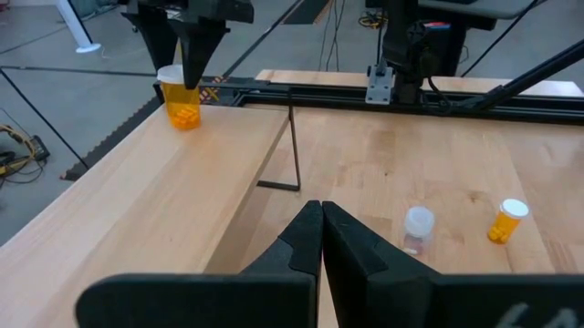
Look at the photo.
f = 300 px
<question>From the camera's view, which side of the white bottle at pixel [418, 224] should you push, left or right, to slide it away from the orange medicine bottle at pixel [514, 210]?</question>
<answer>Right</answer>
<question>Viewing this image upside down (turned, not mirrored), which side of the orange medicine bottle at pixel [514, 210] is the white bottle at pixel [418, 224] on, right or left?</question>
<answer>Right</answer>
